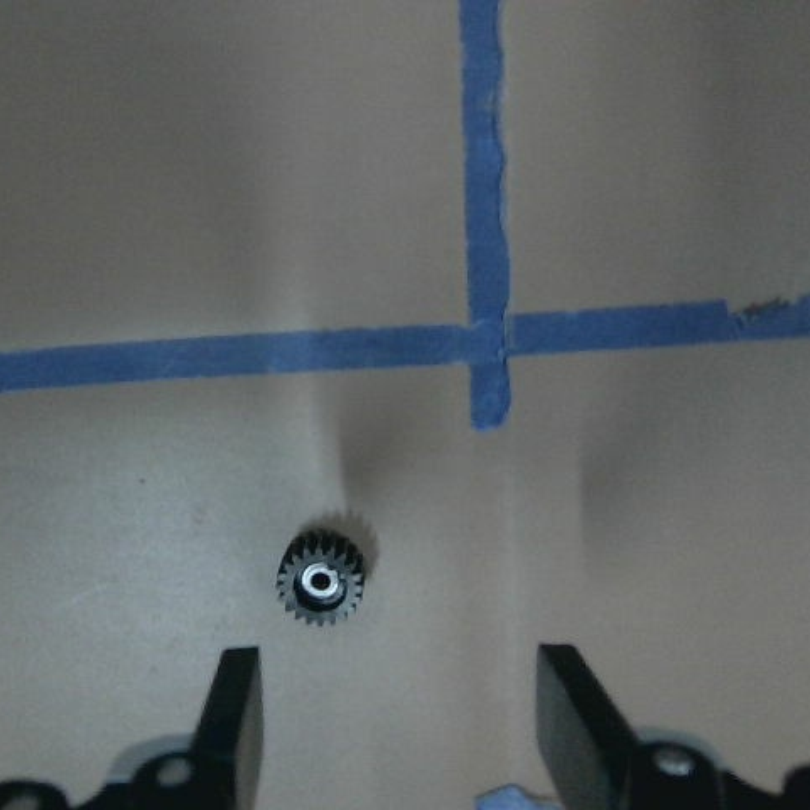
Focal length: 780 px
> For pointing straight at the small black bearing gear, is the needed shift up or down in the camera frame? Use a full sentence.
In image space, the end effector points at the small black bearing gear after moving up.
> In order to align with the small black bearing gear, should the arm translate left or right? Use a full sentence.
The small black bearing gear is positioned to the gripper's left.
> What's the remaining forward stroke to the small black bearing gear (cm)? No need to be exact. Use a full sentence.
The gripper's remaining advance to be level with the small black bearing gear is 4 centimeters.
